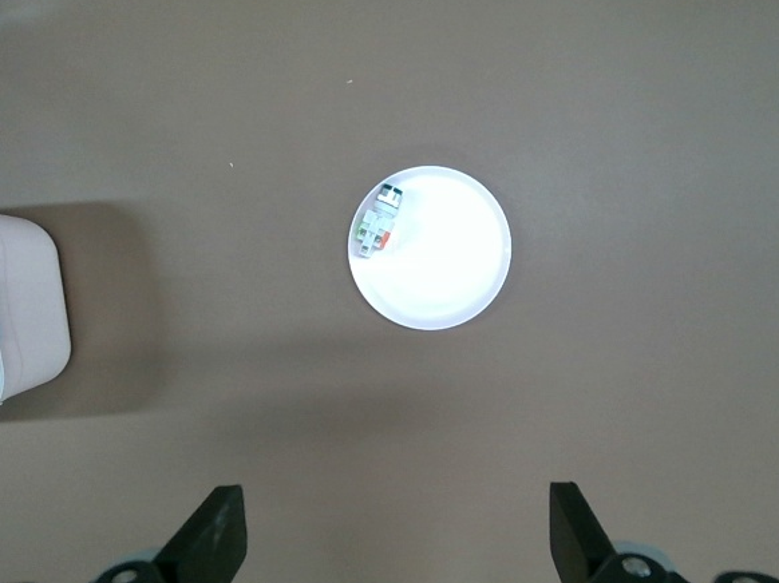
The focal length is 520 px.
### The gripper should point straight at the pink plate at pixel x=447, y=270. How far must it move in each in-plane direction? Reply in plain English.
The offset is 1.3 inches to the right and 1.9 inches up.

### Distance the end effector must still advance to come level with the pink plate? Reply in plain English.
It's 17.5 inches.

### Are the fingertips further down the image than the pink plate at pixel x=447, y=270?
Yes.

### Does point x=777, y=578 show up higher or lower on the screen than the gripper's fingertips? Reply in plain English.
In the shot, point x=777, y=578 appears lower than the gripper's fingertips.

